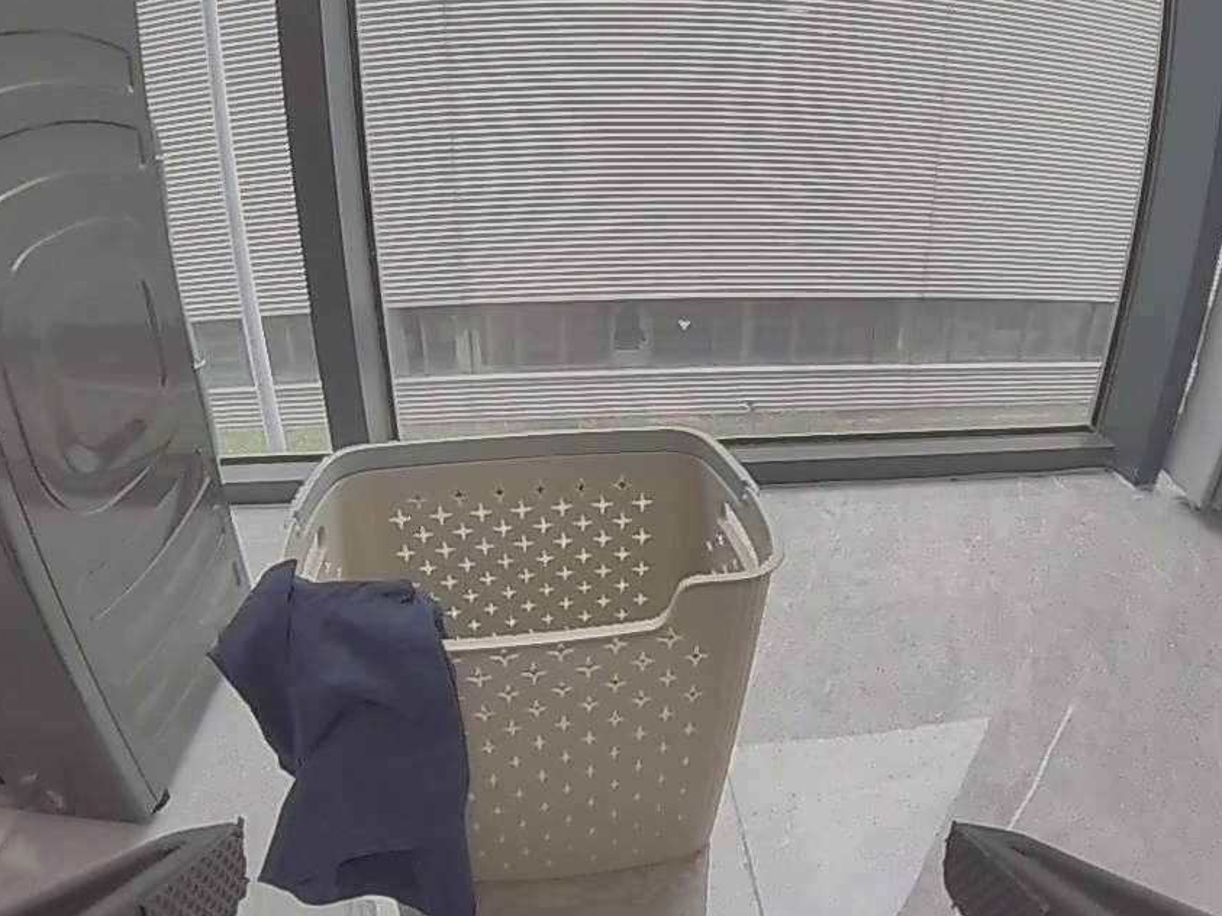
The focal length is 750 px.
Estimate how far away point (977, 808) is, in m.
0.69
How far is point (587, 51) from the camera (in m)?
1.08
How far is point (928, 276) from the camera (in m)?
1.26
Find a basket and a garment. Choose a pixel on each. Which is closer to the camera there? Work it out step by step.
Basket: at (574, 648), depth ~ 51.1 cm
Garment: at (363, 752), depth ~ 45.9 cm
Comparison: 45.9 < 51.1
Answer: garment
